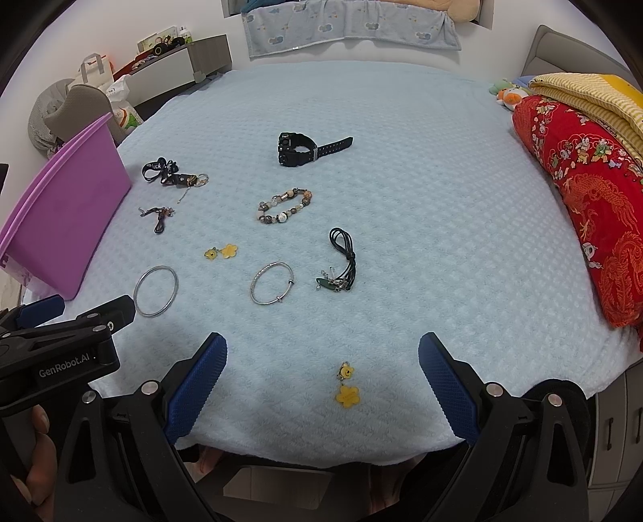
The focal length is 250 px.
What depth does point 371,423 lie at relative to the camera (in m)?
0.187

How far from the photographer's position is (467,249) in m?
0.270

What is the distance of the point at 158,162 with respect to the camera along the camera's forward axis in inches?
14.68

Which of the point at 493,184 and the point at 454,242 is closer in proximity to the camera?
the point at 454,242

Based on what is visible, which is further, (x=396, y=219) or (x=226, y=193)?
(x=226, y=193)

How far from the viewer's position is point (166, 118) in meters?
0.625

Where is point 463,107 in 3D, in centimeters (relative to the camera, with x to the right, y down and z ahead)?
(44.2, -52.6, 55.4)

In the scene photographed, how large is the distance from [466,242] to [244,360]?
0.291 meters

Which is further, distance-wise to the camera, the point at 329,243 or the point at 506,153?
the point at 506,153

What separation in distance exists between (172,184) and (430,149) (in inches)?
19.26

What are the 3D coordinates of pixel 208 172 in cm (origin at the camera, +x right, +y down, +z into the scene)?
(-20.5, -18.1, 38.1)

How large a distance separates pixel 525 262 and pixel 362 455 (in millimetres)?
311

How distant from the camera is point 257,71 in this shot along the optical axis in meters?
0.855

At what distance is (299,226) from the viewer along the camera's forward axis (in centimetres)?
29.9

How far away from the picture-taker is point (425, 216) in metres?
0.300

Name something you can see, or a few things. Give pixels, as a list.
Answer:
- yellow blanket [583,96]
- red patterned quilt [595,193]
- grey shelf [177,64]

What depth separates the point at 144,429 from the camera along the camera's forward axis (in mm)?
47

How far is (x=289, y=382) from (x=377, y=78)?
0.956 meters
